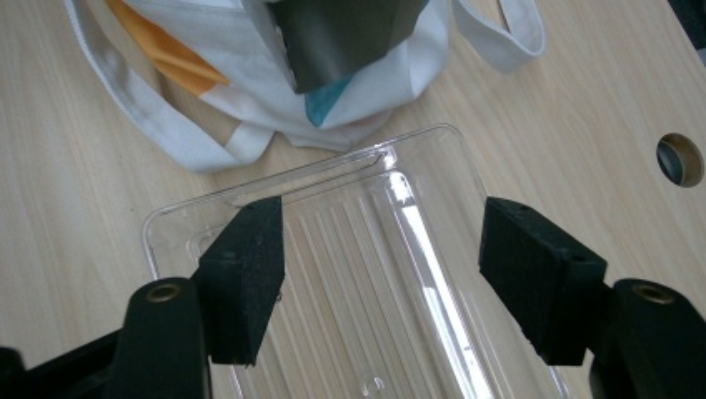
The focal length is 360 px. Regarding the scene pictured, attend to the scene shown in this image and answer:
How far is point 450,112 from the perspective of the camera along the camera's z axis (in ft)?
0.914

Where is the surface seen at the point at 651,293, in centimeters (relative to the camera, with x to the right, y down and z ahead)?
(5.5, 1.7, 6.6)

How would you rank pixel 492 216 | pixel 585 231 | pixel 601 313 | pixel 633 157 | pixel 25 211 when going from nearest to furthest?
pixel 601 313 < pixel 492 216 < pixel 25 211 < pixel 585 231 < pixel 633 157

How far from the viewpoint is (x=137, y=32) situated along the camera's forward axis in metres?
0.204

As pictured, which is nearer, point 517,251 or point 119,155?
point 517,251

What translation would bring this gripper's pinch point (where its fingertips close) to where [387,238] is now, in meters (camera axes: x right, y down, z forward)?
(0.015, 0.021, 0.136)

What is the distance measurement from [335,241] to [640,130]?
0.933 feet

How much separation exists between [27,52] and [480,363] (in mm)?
357

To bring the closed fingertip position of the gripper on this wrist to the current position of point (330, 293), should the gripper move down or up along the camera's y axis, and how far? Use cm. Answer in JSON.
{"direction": "down", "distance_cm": 5.4}

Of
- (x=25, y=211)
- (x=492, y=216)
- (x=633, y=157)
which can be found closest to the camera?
(x=492, y=216)

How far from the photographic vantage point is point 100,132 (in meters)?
0.226

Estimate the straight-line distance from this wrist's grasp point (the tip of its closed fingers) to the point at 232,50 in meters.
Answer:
0.126

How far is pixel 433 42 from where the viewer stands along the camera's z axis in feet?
0.797

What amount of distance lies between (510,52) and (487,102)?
0.057 m

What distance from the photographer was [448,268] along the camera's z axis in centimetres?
25.2

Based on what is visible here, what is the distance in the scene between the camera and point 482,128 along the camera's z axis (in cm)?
28.1

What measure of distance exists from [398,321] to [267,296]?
172 mm

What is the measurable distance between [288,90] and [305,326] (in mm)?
141

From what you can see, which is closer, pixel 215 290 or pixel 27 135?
pixel 215 290

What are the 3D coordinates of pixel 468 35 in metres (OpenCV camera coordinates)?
(0.073, -0.103, 0.228)

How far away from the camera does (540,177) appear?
0.282 metres

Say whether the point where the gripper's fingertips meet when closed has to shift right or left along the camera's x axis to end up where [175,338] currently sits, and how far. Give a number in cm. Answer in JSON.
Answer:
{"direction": "left", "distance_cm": 3.6}

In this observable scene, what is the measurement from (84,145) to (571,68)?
0.376m

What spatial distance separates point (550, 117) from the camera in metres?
0.296

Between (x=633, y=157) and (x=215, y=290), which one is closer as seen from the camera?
(x=215, y=290)

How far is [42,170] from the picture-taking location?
21.6 centimetres

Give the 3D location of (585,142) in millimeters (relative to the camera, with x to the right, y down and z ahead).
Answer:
(193, -47, 298)
